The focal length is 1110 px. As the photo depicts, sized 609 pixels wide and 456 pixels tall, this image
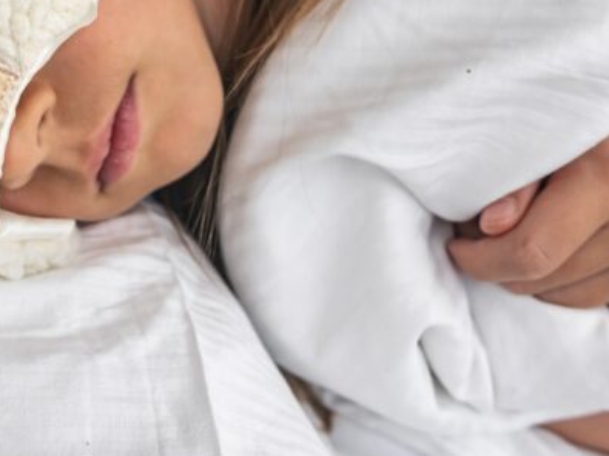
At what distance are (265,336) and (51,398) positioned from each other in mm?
209

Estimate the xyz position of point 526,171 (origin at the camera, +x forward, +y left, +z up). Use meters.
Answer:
(0.66, -0.13, 0.03)

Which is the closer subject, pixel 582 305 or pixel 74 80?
pixel 74 80

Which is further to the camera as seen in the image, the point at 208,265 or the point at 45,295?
the point at 208,265

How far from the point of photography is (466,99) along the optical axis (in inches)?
25.3

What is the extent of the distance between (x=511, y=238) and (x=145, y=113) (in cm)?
22

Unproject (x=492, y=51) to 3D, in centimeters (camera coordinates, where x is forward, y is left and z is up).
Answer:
(64, -11, 10)

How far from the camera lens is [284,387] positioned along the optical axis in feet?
1.96

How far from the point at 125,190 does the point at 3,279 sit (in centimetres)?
10

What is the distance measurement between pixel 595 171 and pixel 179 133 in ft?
0.81

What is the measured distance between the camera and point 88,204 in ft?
2.05

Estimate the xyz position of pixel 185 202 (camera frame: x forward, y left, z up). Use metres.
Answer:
(0.76, 0.08, 0.02)

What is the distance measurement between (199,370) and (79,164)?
14 cm

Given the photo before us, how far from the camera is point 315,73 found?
0.66 m

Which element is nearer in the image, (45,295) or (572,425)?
(45,295)

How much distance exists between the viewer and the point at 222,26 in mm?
743

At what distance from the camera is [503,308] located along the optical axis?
2.28 ft

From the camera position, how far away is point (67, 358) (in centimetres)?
52

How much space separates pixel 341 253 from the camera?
67 cm

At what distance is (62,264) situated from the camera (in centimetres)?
60

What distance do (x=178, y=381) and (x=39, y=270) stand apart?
0.11 metres
